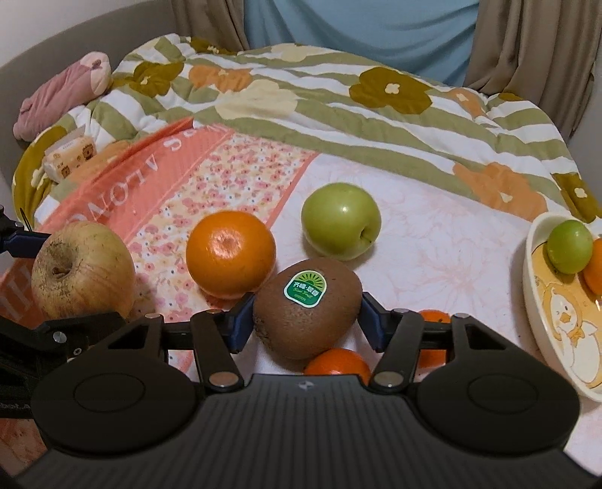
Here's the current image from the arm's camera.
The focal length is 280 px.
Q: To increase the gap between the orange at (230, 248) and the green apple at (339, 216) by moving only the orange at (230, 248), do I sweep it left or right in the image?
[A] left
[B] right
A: [A]
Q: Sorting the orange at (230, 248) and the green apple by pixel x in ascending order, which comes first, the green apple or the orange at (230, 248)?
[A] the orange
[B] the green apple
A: [A]
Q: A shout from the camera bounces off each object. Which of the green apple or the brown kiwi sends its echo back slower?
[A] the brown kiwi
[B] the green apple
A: [B]
